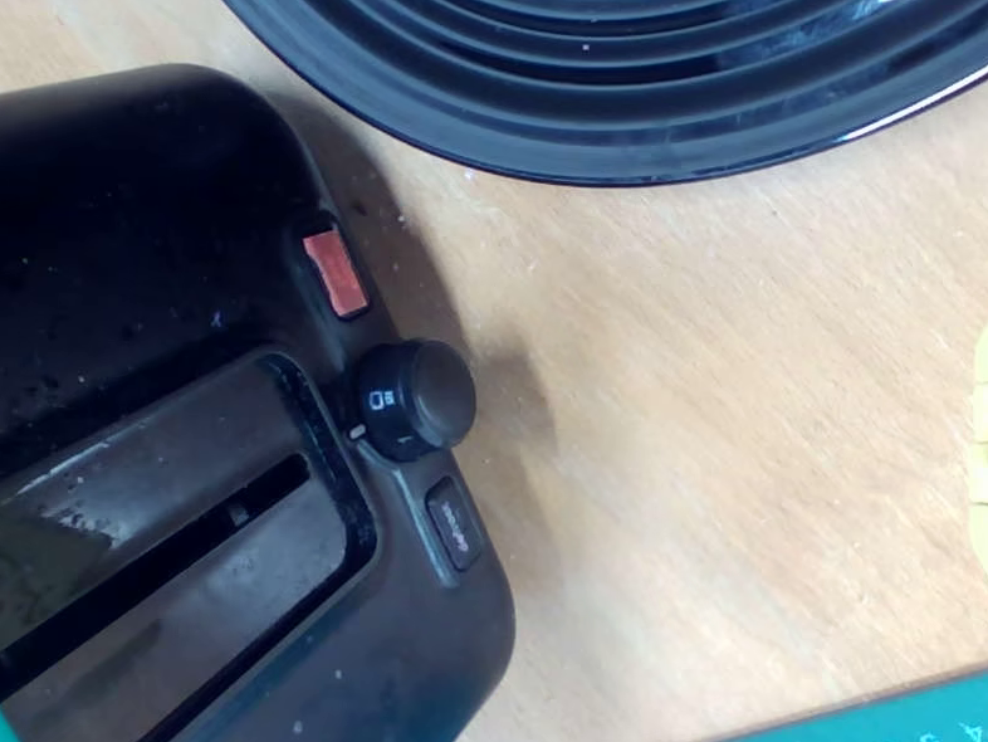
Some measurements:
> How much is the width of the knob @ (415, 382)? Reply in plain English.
Edge to edge, the knob @ (415, 382) spans 3.7 centimeters.
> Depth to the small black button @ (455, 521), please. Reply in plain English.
From the lens, the small black button @ (455, 521) is about 31.0 centimeters away.
